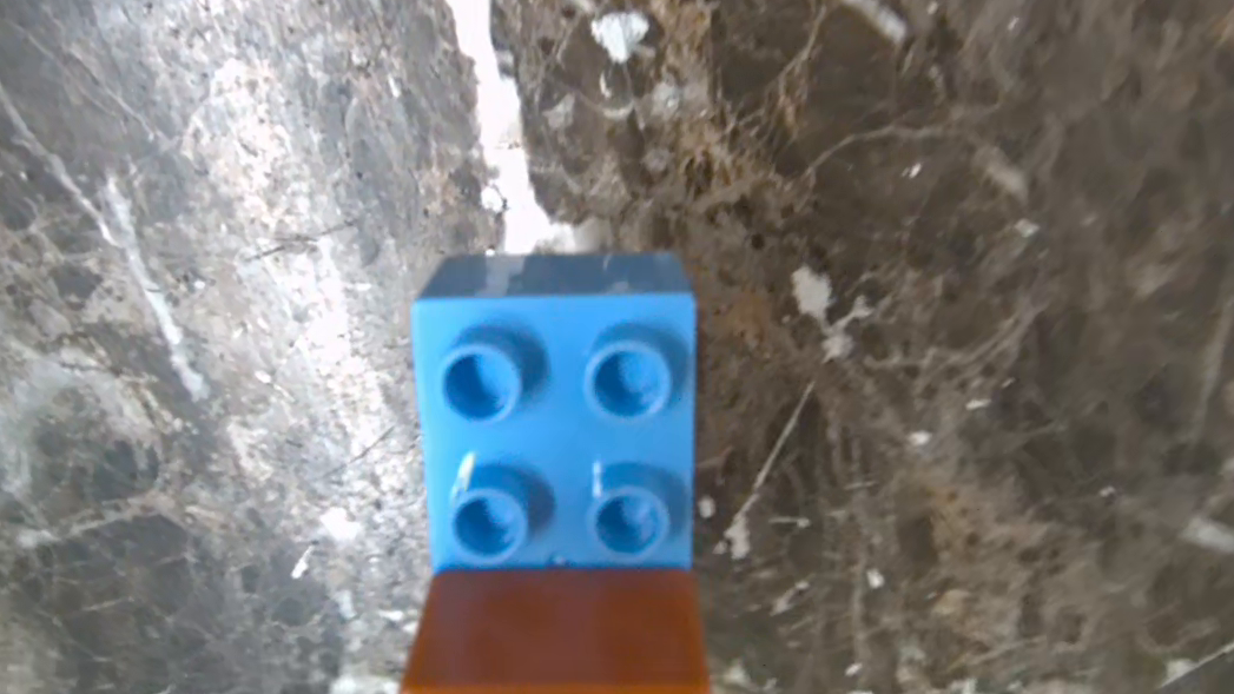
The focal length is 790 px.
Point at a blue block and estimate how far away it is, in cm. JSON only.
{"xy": [549, 344], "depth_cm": 8.9}
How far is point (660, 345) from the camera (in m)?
0.089
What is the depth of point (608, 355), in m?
0.087
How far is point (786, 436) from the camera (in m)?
0.176
